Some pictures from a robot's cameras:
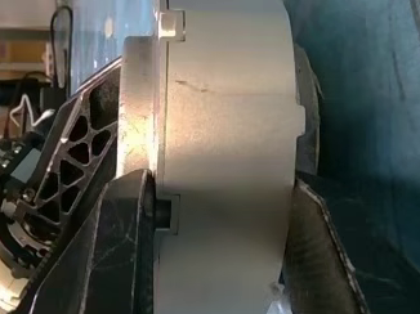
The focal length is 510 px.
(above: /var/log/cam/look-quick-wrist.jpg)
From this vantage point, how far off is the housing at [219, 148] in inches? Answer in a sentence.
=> Measured from the camera, the housing at [219, 148] is 3.5 inches away.
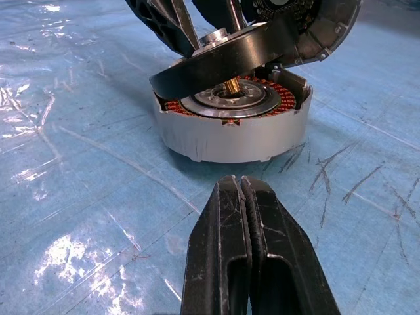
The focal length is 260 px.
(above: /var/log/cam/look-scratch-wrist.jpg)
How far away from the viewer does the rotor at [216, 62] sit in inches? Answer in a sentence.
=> The picture puts the rotor at [216, 62] at a depth of 4.4 inches.
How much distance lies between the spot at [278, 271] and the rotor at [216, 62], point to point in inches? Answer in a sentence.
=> The vector from the spot at [278, 271] to the rotor at [216, 62] has a length of 3.4 inches.
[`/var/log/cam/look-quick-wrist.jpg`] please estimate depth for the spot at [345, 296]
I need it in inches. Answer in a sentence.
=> The spot at [345, 296] is at a depth of 2.7 inches.
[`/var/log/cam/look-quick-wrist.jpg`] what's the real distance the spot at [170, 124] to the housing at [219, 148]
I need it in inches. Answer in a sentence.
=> As the crow flies, the spot at [170, 124] to the housing at [219, 148] is 0.4 inches.
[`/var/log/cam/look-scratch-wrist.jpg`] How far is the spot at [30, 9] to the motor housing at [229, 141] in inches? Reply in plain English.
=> Straight-line distance, the spot at [30, 9] to the motor housing at [229, 141]: 16.9 inches.
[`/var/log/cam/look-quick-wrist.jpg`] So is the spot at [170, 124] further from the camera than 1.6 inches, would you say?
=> Yes.
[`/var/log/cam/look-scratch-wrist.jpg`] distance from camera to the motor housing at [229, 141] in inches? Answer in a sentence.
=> The distance from the camera to the motor housing at [229, 141] comes out to 4.8 inches.
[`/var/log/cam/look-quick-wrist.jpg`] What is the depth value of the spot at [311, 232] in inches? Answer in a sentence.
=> The camera is separated from the spot at [311, 232] by 3.2 inches.
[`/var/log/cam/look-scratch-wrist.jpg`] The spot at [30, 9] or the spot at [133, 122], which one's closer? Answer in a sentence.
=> Of the spot at [30, 9] and the spot at [133, 122], the one nearer the lens is the spot at [133, 122].
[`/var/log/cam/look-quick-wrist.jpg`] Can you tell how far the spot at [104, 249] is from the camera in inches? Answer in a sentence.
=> Judging by eye, the spot at [104, 249] is 2.8 inches from the camera.
